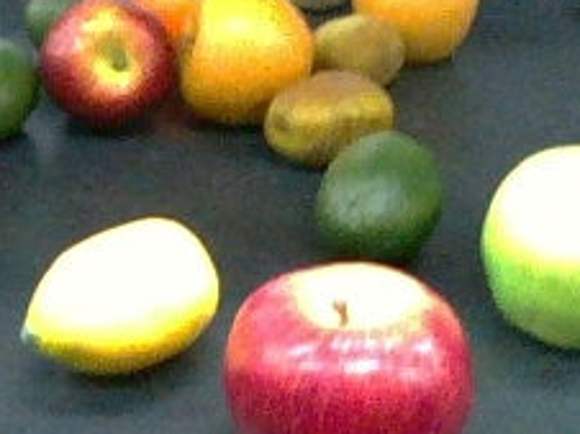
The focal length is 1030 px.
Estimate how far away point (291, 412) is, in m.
0.321
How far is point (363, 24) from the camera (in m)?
0.669
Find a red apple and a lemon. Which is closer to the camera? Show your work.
Red apple: at (345, 360), depth ≈ 31.9 cm
Lemon: at (129, 296), depth ≈ 40.1 cm
Compare the depths: 31.9 < 40.1
Answer: red apple
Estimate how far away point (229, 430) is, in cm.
38.6
